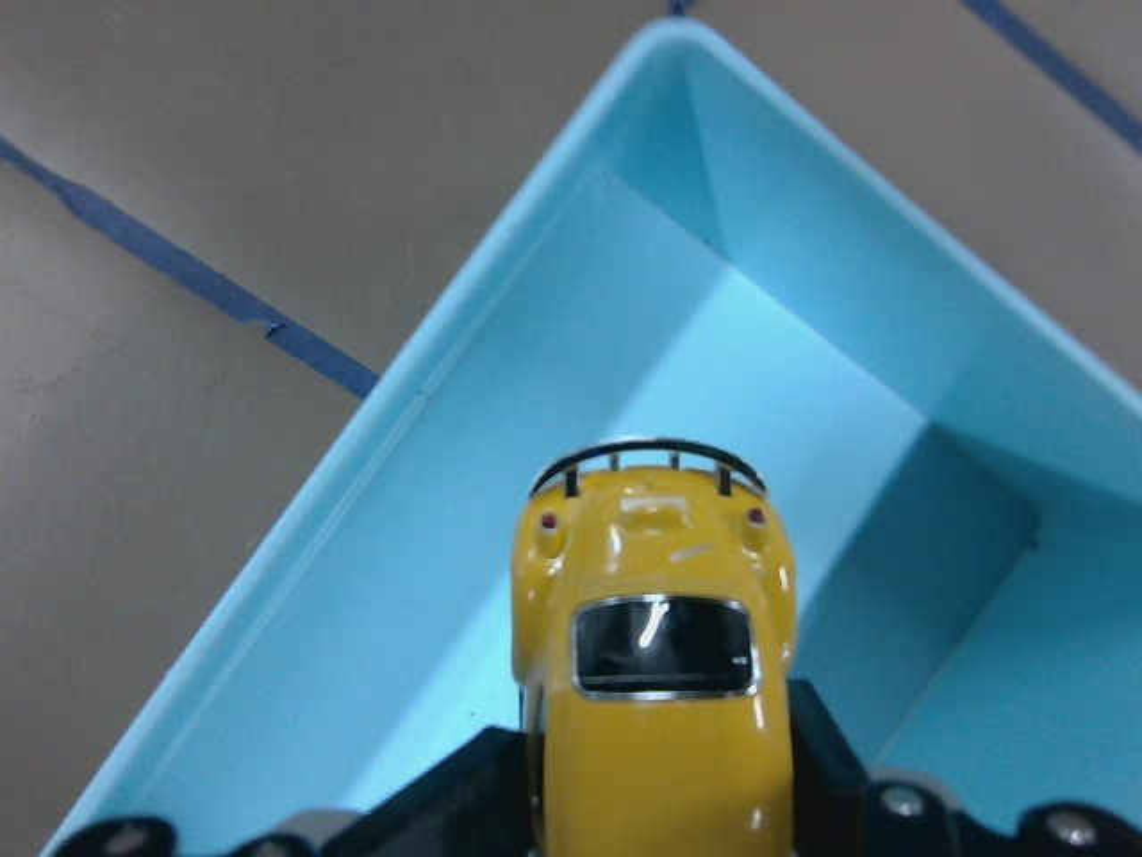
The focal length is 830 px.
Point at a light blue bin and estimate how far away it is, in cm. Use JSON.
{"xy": [700, 272], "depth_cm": 28.8}
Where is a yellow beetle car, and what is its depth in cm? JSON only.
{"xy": [655, 602], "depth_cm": 12.8}
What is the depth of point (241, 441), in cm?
27.5
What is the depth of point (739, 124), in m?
0.218
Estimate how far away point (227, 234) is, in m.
0.269
